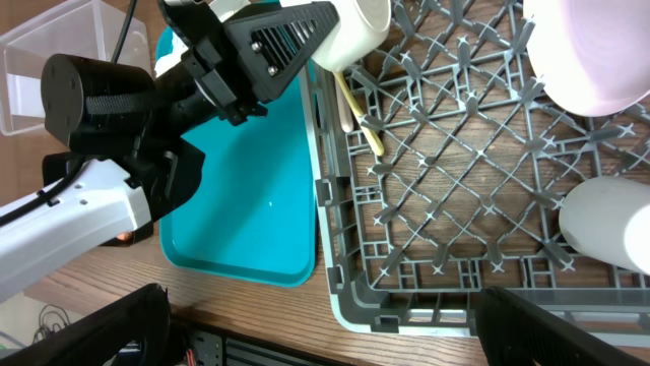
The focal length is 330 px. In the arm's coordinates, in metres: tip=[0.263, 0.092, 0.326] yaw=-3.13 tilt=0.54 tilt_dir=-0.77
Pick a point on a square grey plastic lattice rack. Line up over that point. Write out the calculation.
Square grey plastic lattice rack: pixel (439, 211)
Where the gripper would land: (430, 196)
Error right in the image ≈ 0.012 m
Error up in the image ≈ -0.018 m
Image right, in the arm's axes = (cos(yaw), sin(yaw)) = (cos(-3.13), sin(-3.13)) = (-1.000, -0.012)
Image up, in the arm's axes = (-sin(yaw), cos(yaw)) = (0.012, -1.000)
Move = error right × image right + error up × image up = 0.012 × (-1.000, -0.012) + (-0.018) × (0.012, -1.000) = (-0.012, 0.018) m
New position = tip + move = (0.263, 0.092) + (-0.012, 0.018) = (0.251, 0.110) m
Distance to move = √((-0.012)² + 0.018²) = 0.022 m
Lined up already (within 0.02 m)? 0.022 ≥ 0.02, so no
